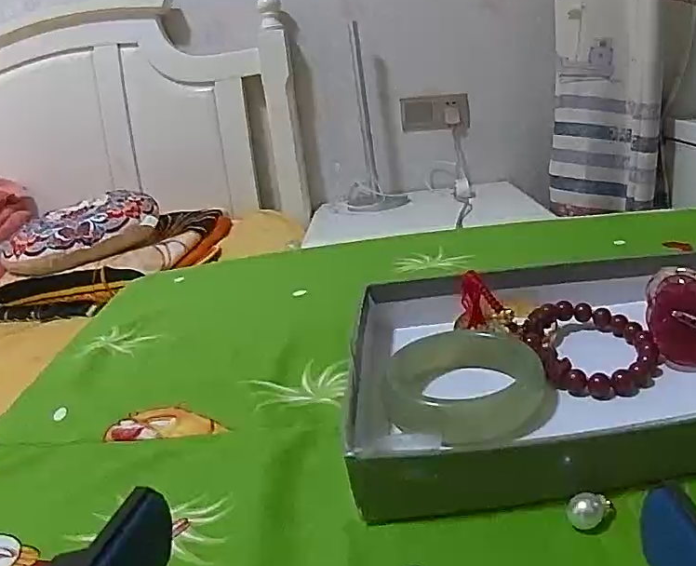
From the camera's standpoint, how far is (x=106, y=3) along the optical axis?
1.274 meters

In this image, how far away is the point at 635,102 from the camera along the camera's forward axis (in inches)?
36.41

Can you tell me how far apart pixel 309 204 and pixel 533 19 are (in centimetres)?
76.4

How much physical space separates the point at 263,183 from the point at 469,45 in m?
0.636

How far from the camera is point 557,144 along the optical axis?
116.9cm

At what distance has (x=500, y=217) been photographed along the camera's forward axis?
3.722 feet

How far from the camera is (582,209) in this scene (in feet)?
3.709

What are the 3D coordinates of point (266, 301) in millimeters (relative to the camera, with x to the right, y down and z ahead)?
(-62, 13, 438)

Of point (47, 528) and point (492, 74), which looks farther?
point (492, 74)

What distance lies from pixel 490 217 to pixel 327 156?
506 mm

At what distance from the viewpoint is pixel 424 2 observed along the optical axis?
4.342 feet

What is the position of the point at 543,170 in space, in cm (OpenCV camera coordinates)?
(51.7, -30.8, 145.9)

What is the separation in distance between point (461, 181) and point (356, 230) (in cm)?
30.5

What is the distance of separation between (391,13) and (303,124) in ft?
1.185

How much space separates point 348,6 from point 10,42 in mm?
944

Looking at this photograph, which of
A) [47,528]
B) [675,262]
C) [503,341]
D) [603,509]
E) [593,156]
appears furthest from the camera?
[593,156]

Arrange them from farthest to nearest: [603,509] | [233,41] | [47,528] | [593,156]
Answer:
[233,41], [593,156], [47,528], [603,509]

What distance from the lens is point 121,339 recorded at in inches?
16.18

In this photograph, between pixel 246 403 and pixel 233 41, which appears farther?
pixel 233 41

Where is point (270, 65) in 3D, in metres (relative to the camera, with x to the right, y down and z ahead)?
(-0.199, -0.536, 1.344)

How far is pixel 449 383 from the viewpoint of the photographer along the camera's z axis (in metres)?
0.285

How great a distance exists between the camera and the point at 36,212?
4.858 ft
